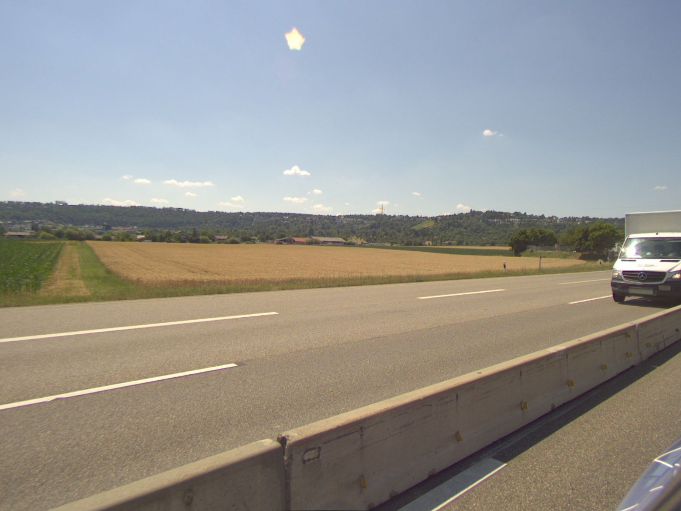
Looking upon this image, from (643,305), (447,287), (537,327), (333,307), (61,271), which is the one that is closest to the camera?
(537,327)

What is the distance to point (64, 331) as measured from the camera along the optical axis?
7704 mm

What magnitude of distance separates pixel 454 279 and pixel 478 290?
672 centimetres

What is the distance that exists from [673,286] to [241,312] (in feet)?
40.8

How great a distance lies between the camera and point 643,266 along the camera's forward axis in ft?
43.7

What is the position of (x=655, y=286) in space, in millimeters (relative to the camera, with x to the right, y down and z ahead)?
(9347, 891, 12848)

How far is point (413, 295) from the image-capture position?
1496 cm

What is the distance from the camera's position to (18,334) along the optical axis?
736 centimetres

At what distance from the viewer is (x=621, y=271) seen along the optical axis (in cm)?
1399

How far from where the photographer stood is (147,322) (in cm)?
873

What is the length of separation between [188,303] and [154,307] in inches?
42.1

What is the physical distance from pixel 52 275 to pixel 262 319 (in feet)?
110

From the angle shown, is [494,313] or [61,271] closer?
[494,313]

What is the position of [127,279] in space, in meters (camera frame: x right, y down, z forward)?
(-13.83, 1.54, 27.00)

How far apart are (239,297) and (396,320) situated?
616cm

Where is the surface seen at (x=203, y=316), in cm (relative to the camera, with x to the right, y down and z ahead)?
(-317, 135, 968)

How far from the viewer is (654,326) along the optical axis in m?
6.59

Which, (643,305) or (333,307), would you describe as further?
(643,305)

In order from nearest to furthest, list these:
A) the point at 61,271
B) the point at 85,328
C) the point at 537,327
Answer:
the point at 85,328 < the point at 537,327 < the point at 61,271

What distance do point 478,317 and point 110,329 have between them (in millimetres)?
7878

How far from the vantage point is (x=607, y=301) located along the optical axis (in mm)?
13687

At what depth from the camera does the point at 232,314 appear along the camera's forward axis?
10182 mm
